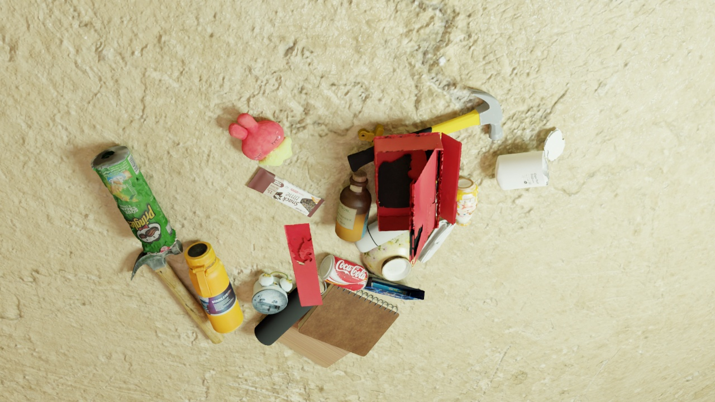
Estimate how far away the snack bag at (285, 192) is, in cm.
107.4
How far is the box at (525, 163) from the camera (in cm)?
109.6
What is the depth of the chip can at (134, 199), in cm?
99.1
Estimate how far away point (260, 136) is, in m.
0.950
